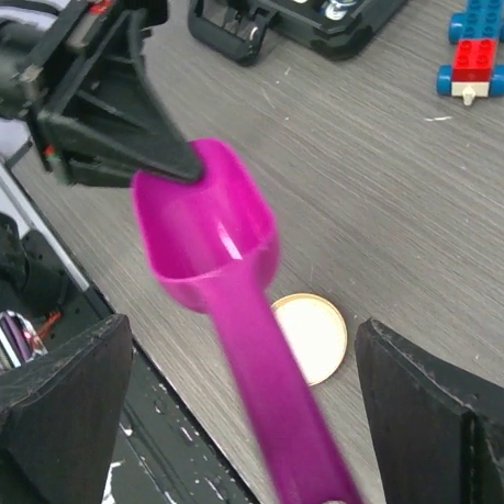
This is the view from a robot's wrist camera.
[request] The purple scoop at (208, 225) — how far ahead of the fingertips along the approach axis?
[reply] approx. 9.4cm
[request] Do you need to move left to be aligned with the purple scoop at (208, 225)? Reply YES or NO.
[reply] YES
